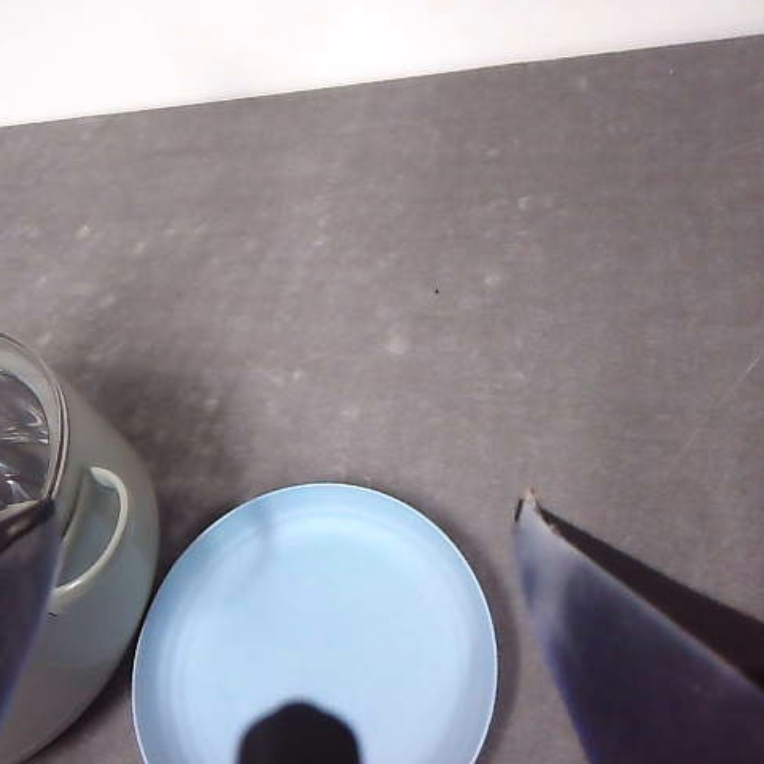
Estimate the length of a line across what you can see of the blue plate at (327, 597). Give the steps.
Real size ~ 19.5 cm
Edge pixels: (145, 623), (491, 623)
Size in pixels = 491 - 145 = 346 px
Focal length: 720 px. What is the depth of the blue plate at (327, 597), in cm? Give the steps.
Depth = focal length * real size / size in pixels = 720 * 19.5 / 346 = 40.6 cm
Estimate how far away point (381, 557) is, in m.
0.424
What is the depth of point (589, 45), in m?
0.651
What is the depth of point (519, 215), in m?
0.560
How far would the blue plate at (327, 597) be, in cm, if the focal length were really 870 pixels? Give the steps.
Depth = focal length * real size / size in pixels = 870 * 19.5 / 346 = 49.0 cm
